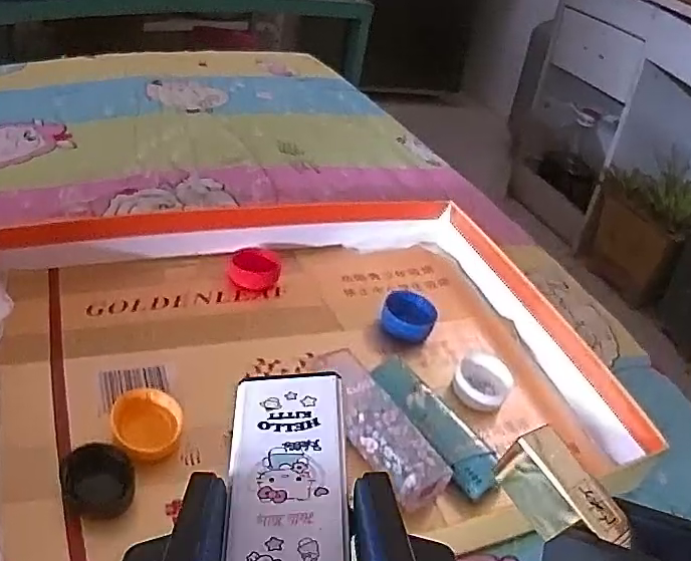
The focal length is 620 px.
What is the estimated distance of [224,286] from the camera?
0.35 m

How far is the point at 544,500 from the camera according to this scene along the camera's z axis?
0.17 m

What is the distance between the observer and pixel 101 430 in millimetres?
243

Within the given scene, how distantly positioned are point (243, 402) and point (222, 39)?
1881 millimetres

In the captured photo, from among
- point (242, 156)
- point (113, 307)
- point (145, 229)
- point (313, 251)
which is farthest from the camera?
point (242, 156)

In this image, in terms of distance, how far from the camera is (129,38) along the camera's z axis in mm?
1772

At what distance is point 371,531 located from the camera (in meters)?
0.10

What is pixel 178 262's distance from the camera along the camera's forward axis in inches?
14.20

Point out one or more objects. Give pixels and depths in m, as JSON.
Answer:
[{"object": "silver case", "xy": [286, 527], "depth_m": 0.110}]

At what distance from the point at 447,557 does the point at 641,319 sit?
4.895 feet

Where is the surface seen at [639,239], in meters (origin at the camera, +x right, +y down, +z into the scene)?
(0.712, -0.109, 1.386)

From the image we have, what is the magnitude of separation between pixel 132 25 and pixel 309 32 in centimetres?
88.3

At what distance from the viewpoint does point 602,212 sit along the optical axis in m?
1.49

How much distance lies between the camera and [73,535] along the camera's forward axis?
8.03 inches

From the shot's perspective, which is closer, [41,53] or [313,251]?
[313,251]

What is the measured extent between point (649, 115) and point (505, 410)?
1.39m

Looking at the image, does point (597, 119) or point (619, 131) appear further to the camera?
point (597, 119)

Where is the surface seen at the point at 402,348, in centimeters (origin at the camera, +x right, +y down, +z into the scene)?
(3.0, 3.6, 33.0)
